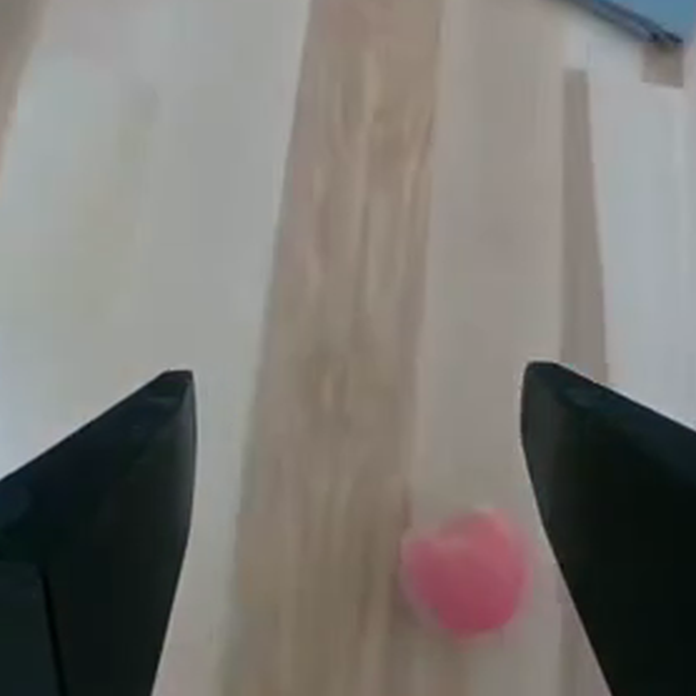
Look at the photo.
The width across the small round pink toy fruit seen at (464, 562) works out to 3.4 cm.
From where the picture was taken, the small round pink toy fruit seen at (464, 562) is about 21.8 cm away.
